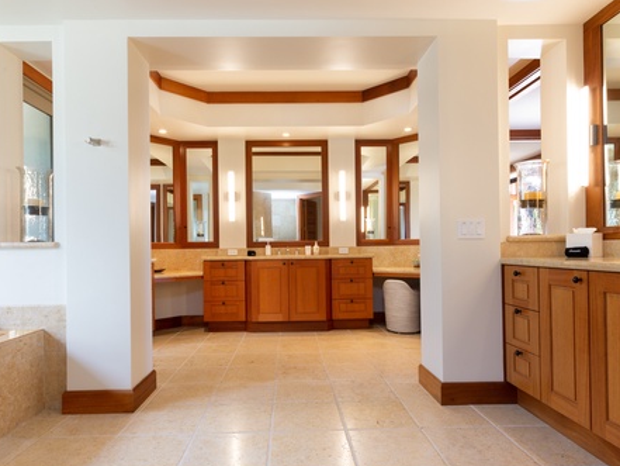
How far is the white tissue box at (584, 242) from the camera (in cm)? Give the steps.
Edges: (565, 245), (602, 245)
Real size ≈ 22.6 cm
Size in the image = 602 - 565 = 37 px
Focal length ≈ 380 px
Distance from the camera = focal length · real size / size in the image = 380 · 22.6 / 37 = 232.1 cm
